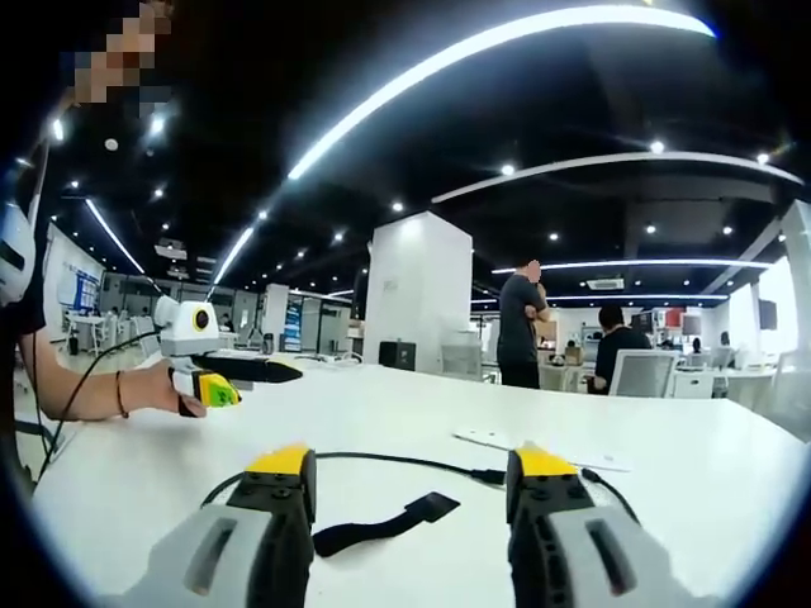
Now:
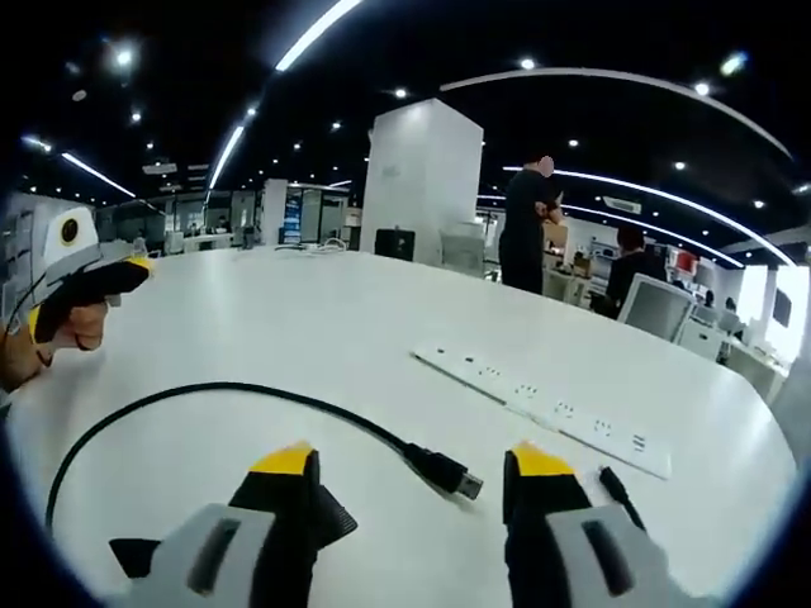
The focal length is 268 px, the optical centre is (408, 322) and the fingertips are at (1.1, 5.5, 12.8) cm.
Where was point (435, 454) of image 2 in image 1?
[487, 470]
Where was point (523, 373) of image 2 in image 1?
[531, 437]
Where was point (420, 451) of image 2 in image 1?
[479, 471]
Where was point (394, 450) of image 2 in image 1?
[465, 476]
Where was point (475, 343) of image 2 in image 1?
[494, 424]
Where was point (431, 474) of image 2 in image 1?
[489, 479]
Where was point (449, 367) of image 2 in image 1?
[481, 440]
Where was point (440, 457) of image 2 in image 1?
[493, 470]
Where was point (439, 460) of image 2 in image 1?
[492, 472]
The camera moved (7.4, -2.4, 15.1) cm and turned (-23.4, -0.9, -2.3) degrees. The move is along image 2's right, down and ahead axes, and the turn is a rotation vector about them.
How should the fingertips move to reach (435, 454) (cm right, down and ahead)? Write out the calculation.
In image 1: (487, 470)
Lens distortion: too large to triangulate
Depth by eye ≈ 14.2 cm
Right of the camera ≈ 1.5 cm
Down from the camera ≈ 7.6 cm
From the fingertips = (right, down, depth) - fingertips = (1.5, 7.6, 14.2) - (1.1, 5.5, 12.8) = (0.4, 2.1, 1.4) cm
Between the fingers? no
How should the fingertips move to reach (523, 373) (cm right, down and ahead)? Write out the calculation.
In image 1: (531, 437)
Lens distortion: too large to triangulate
Depth by eye ≈ 27.1 cm
Right of the camera ≈ 12.6 cm
Down from the camera ≈ 5.5 cm
From the fingertips = (right, down, depth) - fingertips = (12.6, 5.5, 27.1) - (1.1, 5.5, 12.8) = (11.5, 0.0, 14.3) cm
Between the fingers? no
